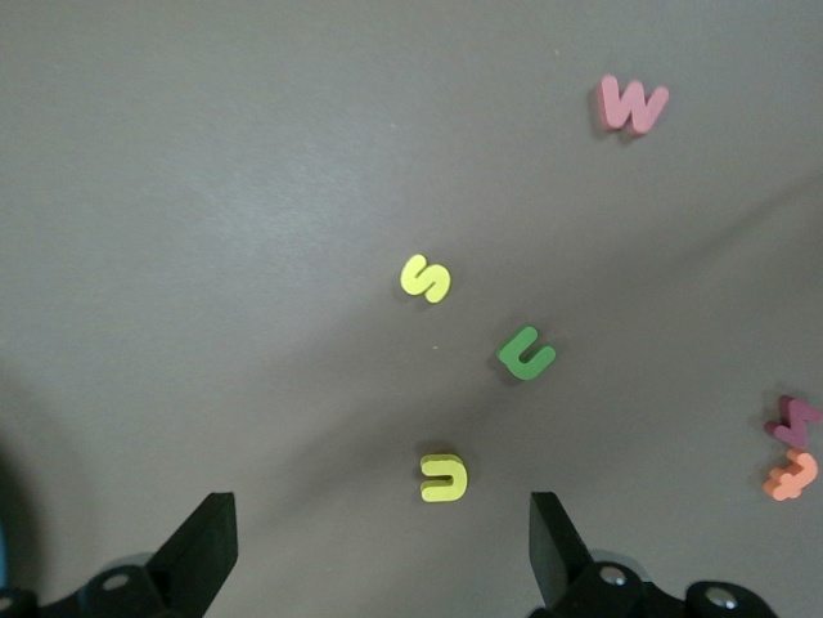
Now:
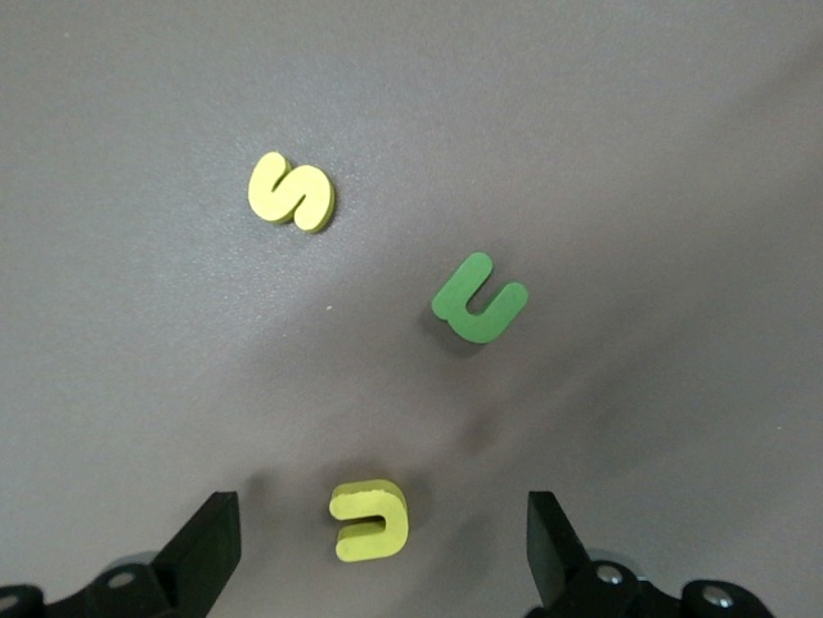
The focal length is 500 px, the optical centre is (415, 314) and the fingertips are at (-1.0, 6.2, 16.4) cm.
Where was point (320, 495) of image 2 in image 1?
[414, 459]
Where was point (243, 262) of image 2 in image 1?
[389, 316]
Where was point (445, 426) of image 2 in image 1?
[495, 426]
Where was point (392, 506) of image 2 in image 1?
[459, 470]
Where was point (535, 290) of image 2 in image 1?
[560, 352]
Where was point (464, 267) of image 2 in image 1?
[521, 334]
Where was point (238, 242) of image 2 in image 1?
[388, 304]
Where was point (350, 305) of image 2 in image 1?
[448, 347]
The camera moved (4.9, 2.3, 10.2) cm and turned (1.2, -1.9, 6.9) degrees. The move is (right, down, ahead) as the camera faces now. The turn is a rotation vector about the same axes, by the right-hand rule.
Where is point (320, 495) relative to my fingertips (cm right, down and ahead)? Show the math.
In image 1: (414, 459)
Lens distortion: small
Corrected for the turn = (414, 459) rotated by (-1.2, 1.9, -6.9) degrees = (449, 469)
Disparity in x = 449 - 320 = 129 px
Pixels from centre = 449 - 415 = 34 px
Depth = (focal length × move right - pixels from centre × move ahead) / disparity = (500 × 4.9 - 34 × 10.2) / 129 = (2450 - 346.8) / 129 = 2103.2 / 129 = 16.3 cm
Right of the camera = (x - centre x) × depth / focal length = (320 - 415) × 16.3 / 500 = -3.1 cm
Down from the camera = (y - centre y) × depth / focal length = (495 - 314) × 16.3 / 500 = 5.9 cm
From the fingertips = (right, down, depth) - fingertips = (-3.1, 5.9, 16.3) - (-1.0, 6.2, 16.4) = (-2.1, -0.3, -0.1) cm
Would closing now pinch that exact spot? maybe
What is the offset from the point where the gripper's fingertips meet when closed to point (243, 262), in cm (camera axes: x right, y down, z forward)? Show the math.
In image 1: (389, 316)
Lens distortion: small
Corrected for the turn = (389, 316) rotated by (-1.2, 1.9, -6.9) degrees = (407, 329)
Disparity in x = 407 - 243 = 164 px
Pixels from centre = 407 - 415 = -8 px
Depth = (focal length × move right - pixels from centre × move ahead) / disparity = (500 × 4.9 - (-8) × 10.2) / 164 = (2450 - (-81.6)) / 164 = 2531.6 / 164 = 15.4 cm
Right of the camera = (x - centre x) × depth / focal length = (243 - 415) × 15.4 / 500 = -5.3 cm
Down from the camera = (y - centre y) × depth / focal length = (262 - 314) × 15.4 / 500 = -1.6 cm
From the fingertips = (right, down, depth) - fingertips = (-5.3, -1.6, 15.4) - (-1.0, 6.2, 16.4) = (-4.3, -7.8, -1.0) cm
Would closing now pinch that exact spot? no
